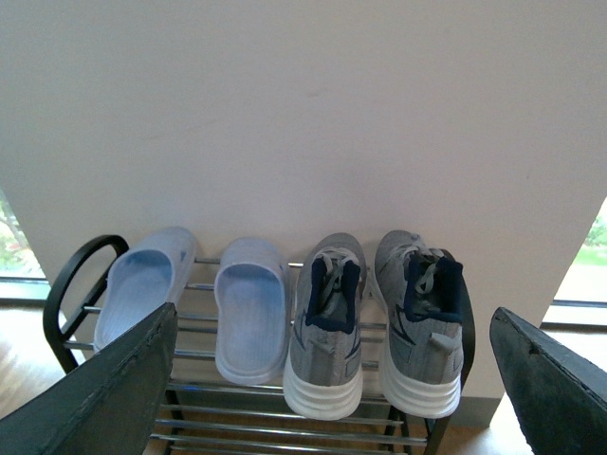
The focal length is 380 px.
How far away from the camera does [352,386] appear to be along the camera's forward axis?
394mm

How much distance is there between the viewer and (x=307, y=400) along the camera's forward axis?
382 millimetres

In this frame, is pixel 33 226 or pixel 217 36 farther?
pixel 33 226

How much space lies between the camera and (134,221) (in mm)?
581

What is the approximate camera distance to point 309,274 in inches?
16.41

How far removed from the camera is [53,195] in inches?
22.08

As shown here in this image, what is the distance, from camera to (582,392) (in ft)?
0.226

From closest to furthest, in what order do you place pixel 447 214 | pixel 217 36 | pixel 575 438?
1. pixel 575 438
2. pixel 217 36
3. pixel 447 214

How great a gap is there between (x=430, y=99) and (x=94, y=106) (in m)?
0.432

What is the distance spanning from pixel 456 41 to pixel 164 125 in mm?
376

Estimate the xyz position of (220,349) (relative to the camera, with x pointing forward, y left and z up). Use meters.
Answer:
(0.457, 0.101, -0.142)

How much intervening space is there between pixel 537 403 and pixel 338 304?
0.984 ft

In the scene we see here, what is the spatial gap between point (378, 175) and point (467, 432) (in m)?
0.616

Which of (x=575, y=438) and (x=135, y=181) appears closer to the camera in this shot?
(x=575, y=438)

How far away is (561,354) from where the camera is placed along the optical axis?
0.256ft

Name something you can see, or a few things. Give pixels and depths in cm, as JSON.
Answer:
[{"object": "shoe rack", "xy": [82, 262], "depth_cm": 50.5}]

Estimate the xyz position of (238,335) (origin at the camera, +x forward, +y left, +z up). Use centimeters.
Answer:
(46.7, 8.1, -12.8)

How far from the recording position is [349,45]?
43.8 centimetres
